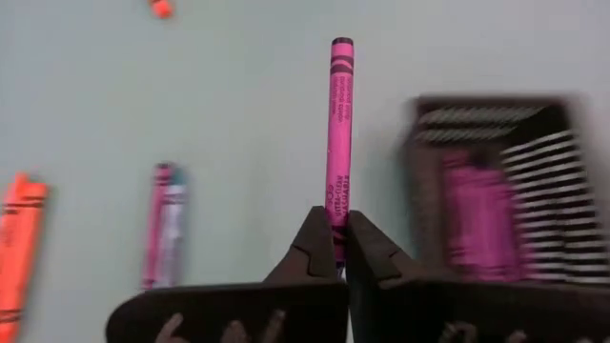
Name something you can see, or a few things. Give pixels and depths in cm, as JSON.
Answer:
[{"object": "pink-purple crayon", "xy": [339, 124], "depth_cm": 10.2}]

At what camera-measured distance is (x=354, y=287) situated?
0.079 m

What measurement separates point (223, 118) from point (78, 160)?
9.0cm

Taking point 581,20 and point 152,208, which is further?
point 581,20

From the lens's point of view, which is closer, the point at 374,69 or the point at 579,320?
the point at 579,320

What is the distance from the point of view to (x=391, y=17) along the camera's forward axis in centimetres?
23.5

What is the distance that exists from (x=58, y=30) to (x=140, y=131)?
9.1 cm

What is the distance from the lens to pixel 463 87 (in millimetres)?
230

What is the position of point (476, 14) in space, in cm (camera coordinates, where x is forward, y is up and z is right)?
(24.6, 12.6, 13.5)

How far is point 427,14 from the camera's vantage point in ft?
0.787

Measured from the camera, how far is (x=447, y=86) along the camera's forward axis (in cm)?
22.8

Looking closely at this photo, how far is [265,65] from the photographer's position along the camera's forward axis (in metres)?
0.214

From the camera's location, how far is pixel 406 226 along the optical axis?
0.653ft

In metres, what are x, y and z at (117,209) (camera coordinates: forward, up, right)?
(0.180, -0.022, -0.113)

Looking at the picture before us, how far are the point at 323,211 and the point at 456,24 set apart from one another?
0.723 ft

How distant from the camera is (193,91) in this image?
20.3cm

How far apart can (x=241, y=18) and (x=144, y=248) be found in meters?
0.166
